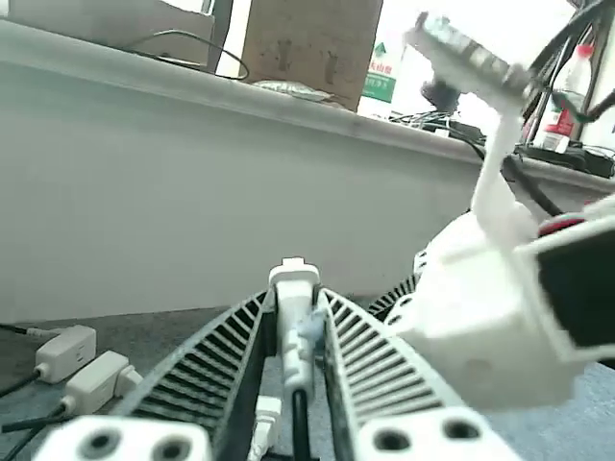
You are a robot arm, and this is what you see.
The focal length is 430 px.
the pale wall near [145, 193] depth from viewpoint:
45 cm
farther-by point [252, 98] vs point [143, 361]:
11 cm
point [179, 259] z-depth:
49 cm
